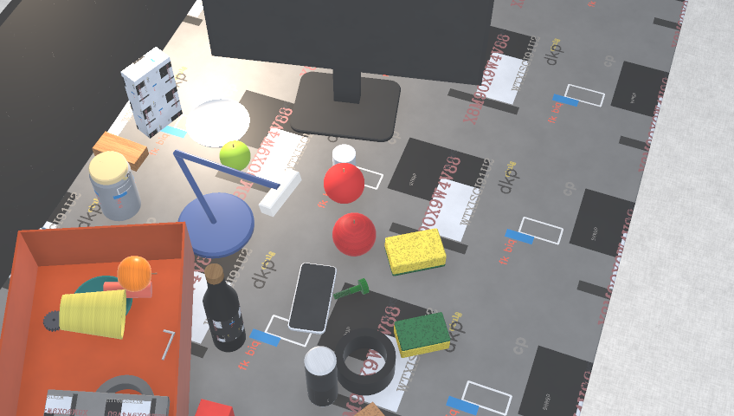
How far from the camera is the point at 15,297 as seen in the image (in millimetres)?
1698

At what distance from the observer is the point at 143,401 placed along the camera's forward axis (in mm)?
1615

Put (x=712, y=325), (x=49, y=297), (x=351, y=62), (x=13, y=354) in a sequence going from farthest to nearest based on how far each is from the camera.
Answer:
(x=712, y=325)
(x=351, y=62)
(x=49, y=297)
(x=13, y=354)

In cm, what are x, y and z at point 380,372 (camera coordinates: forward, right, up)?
(167.0, 2.3, -28.3)

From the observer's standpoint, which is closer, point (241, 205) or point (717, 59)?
point (241, 205)

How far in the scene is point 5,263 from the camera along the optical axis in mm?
2172

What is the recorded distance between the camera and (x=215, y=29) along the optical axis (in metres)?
1.933

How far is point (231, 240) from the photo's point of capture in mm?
1859

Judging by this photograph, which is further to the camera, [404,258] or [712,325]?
[712,325]

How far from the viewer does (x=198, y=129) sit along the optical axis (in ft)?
6.658

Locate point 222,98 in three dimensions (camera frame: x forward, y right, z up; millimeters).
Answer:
(2049, -307, 232)

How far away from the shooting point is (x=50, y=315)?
177.0cm

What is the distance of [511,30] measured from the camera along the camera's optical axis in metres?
2.210

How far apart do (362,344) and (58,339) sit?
0.550 meters

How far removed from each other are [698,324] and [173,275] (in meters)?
1.676

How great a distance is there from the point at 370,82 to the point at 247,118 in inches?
11.08

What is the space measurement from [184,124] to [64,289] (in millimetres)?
442

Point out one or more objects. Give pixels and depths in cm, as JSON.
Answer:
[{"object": "sponge", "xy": [415, 251], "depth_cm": 182.5}, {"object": "can", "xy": [321, 375], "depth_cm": 157.8}]
